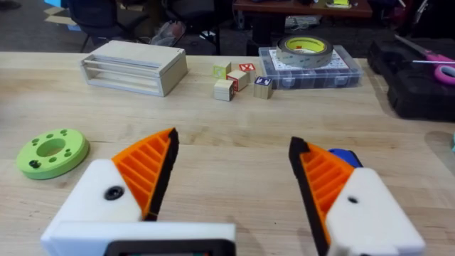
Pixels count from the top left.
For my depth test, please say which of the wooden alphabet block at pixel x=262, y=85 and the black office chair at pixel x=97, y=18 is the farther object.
The black office chair.
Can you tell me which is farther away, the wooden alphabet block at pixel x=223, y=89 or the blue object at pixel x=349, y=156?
The wooden alphabet block.
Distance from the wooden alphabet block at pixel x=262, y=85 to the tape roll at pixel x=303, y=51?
About 6.1 inches.
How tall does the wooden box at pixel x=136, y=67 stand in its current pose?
About 2.1 inches.
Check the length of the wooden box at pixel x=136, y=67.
About 8.0 inches.
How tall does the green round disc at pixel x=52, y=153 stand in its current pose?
About 1.0 inches.
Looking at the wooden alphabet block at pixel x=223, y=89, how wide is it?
About 1.4 inches.
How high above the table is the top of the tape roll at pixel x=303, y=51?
About 2.4 inches.
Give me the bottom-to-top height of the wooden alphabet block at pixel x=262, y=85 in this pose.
About 1.2 inches.
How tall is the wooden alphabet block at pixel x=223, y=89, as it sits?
About 1.2 inches.
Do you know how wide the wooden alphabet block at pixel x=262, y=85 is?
About 1.3 inches.
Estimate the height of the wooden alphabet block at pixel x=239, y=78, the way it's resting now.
About 1.2 inches.
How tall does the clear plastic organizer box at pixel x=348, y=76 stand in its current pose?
About 1.3 inches.
